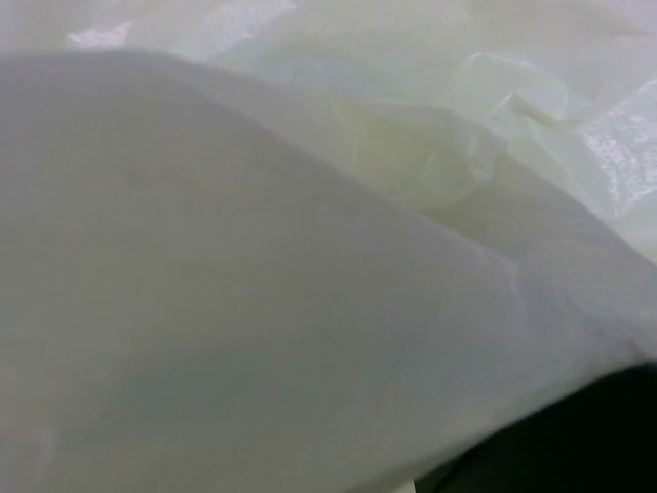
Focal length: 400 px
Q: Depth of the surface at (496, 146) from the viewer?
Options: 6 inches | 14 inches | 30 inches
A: 6 inches
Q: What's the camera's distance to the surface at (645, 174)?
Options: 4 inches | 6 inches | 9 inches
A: 6 inches
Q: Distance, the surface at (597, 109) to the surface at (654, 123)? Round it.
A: 1 inch
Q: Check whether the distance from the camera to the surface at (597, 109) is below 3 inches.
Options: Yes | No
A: No
